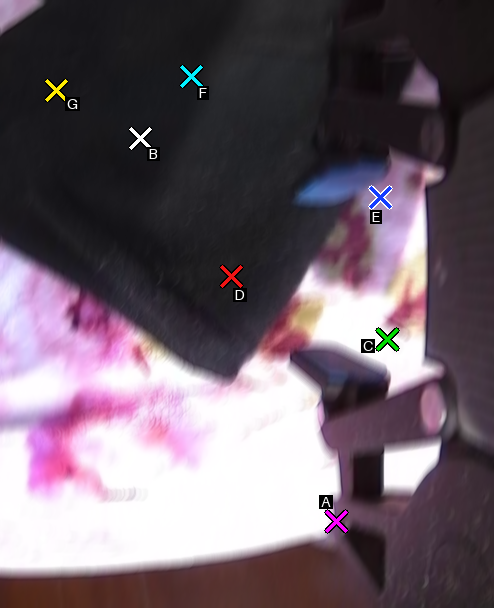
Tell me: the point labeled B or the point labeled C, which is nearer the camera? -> the point labeled C
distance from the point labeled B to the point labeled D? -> ~12.0 centimetres
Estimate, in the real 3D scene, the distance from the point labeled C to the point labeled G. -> ~30.0 centimetres
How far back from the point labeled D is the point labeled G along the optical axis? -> ~10.1 centimetres
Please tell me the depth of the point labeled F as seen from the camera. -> ~29.7 centimetres
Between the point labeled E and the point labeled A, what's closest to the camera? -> the point labeled A
